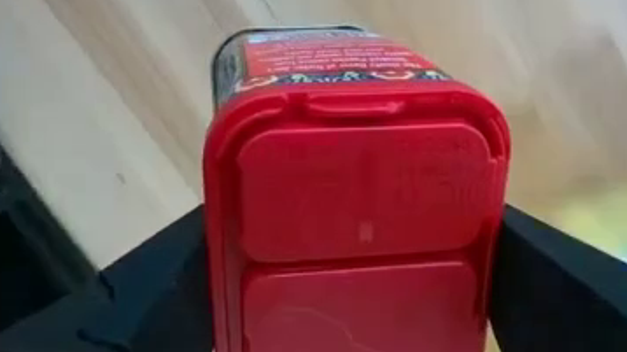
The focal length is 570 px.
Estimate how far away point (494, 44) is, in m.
0.259
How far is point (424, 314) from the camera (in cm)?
9.0
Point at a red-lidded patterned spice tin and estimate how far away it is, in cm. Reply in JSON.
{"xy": [354, 281], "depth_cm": 8.7}
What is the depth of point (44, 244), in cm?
30.0
